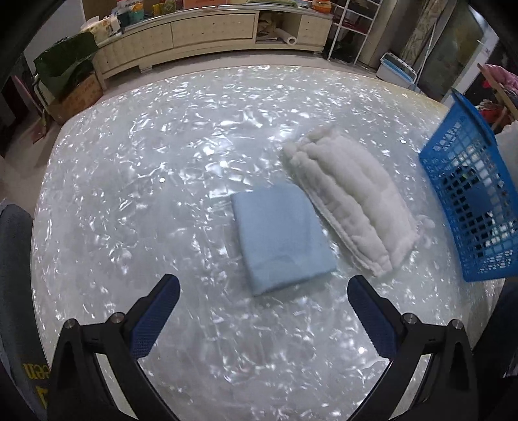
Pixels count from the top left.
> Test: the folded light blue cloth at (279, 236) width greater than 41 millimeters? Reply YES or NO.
YES.
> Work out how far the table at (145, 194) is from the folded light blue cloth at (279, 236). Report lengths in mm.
The distance is about 130 millimeters.
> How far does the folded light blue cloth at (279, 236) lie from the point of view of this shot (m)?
Estimated at 0.154 meters.
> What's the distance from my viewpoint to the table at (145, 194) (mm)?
Roughly 165 millimeters.
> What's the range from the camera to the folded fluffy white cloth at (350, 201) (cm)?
That's 16.1 centimeters.
